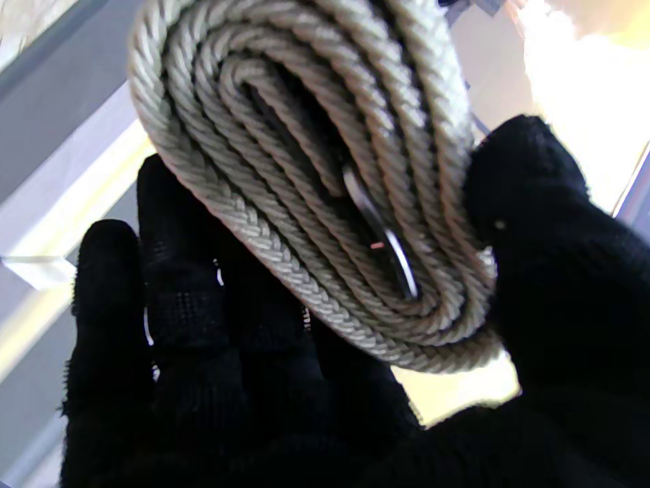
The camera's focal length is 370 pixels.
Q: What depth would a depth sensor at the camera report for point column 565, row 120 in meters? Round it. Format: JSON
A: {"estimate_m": 0.55}
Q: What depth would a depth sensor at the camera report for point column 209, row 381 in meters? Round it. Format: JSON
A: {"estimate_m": 0.08}
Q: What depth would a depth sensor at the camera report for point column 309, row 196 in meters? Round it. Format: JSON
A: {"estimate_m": 0.09}
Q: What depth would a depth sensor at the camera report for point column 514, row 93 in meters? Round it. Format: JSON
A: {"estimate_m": 0.52}
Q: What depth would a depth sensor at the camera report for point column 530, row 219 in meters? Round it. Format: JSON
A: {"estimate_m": 0.07}
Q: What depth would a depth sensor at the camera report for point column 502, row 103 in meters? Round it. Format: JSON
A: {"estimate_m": 0.51}
